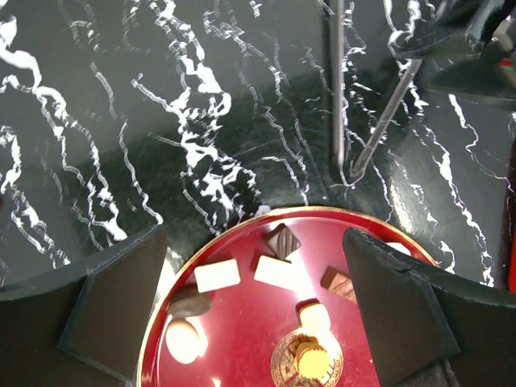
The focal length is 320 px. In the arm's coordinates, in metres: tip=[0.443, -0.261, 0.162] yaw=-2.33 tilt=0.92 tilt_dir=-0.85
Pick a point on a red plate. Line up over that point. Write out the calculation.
Red plate: at (250, 332)
Where the gripper would land: (240, 225)
Gap right in the picture ≈ 0.012 m
Gap up in the picture ≈ -0.101 m
Picture right, in the arm's axes = (cos(yaw), sin(yaw)) = (cos(-2.33), sin(-2.33)) = (-0.688, -0.725)
Picture up, in the arm's axes = (-sin(yaw), cos(yaw)) = (0.725, -0.688)
Move = gap right × picture right + gap up × picture up = 0.012 × (-0.688, -0.725) + (-0.101) × (0.725, -0.688) = (-0.081, 0.061) m
Target = tip + move = (0.443, -0.261) + (-0.081, 0.061) = (0.362, -0.200) m
Length of the move = √((-0.081)² + 0.061²) = 0.101 m
Lined up already (within 0.02 m)? 0.101 ≥ 0.02, so no
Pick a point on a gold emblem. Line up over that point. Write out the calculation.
Gold emblem: at (285, 375)
Where the gripper would land: (240, 225)
Gap right in the picture ≈ 0.046 m
Gap up in the picture ≈ -0.141 m
Picture right, in the arm's axes = (cos(yaw), sin(yaw)) = (cos(-2.33), sin(-2.33)) = (-0.688, -0.725)
Picture up, in the arm's axes = (-sin(yaw), cos(yaw)) = (0.725, -0.688)
Move = gap right × picture right + gap up × picture up = 0.046 × (-0.688, -0.725) + (-0.141) × (0.725, -0.688) = (-0.134, 0.064) m
Target = tip + move = (0.443, -0.261) + (-0.134, 0.064) = (0.309, -0.197) m
Length of the move = √((-0.134)² + 0.064²) = 0.148 m
Lined up already (within 0.02 m)? 0.148 ≥ 0.02, so no
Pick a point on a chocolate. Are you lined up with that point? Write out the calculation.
Chocolate: at (282, 241)
Where the gripper would land: (240, 225)
Gap right in the picture ≈ 0.038 m
Gap up in the picture ≈ -0.014 m
Picture right, in the arm's axes = (cos(yaw), sin(yaw)) = (cos(-2.33), sin(-2.33)) = (-0.688, -0.725)
Picture up, in the arm's axes = (-sin(yaw), cos(yaw)) = (0.725, -0.688)
Move = gap right × picture right + gap up × picture up = 0.038 × (-0.688, -0.725) + (-0.014) × (0.725, -0.688) = (-0.036, -0.018) m
Target = tip + move = (0.443, -0.261) + (-0.036, -0.018) = (0.407, -0.279) m
Length of the move = √((-0.036)² + (-0.018)²) = 0.040 m
Lined up (within 0.02 m)? 0.040 ≥ 0.02, so no
